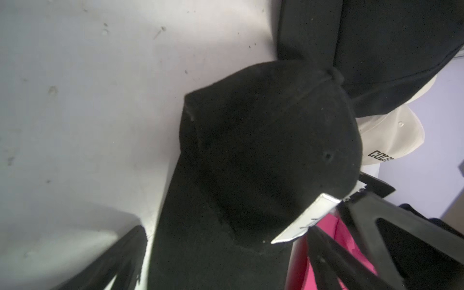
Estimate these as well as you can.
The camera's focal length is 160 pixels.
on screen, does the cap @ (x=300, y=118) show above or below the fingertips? The cap @ (x=300, y=118) appears above the fingertips in the photo.
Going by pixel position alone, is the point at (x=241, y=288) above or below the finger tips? In the picture, the point at (x=241, y=288) is below the finger tips.
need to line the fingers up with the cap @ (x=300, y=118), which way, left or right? Horizontally, the cap @ (x=300, y=118) is offset from the gripper to the right.
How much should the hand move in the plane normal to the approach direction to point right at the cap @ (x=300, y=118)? To center the cap @ (x=300, y=118) on the tool axis, the gripper moves 3.6 cm right and 6.1 cm up.
